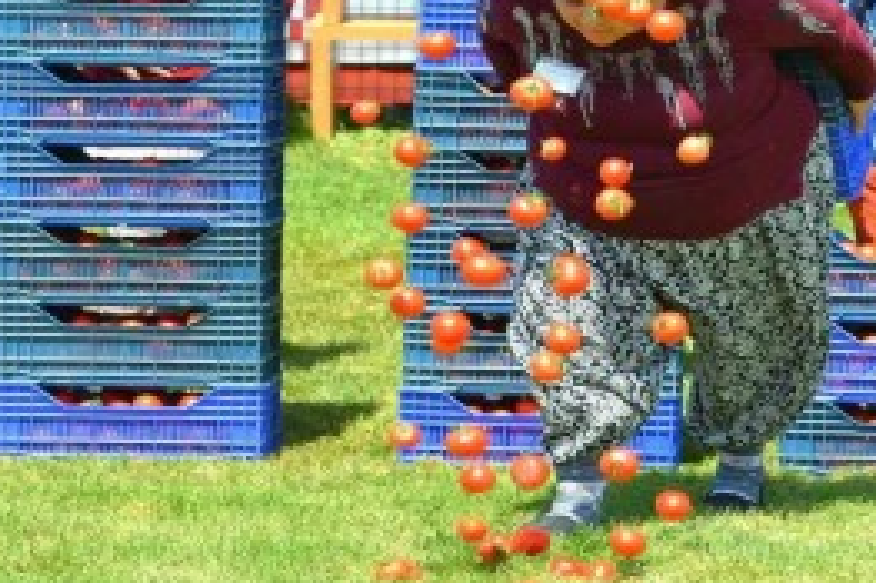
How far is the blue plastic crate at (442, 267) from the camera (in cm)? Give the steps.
Opposite edges: (405, 257), (515, 257)
Actual span ≈ 28.7 cm
Span in pixels = 515 - 405 = 110 px
Focal length ≈ 5870 px
Distance = focal length * actual span / span in pixels = 5870 * 28.7 / 110 = 1531.5 cm
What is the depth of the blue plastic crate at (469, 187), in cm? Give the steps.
Opposite edges: (410, 185), (530, 188)
Actual span ≈ 31.5 cm
Span in pixels = sqrt((530 - 410)^2 + (188 - 185)^2) = 120 px
Distance = focal length * actual span / span in pixels = 5870 * 31.5 / 120 = 1540.9 cm
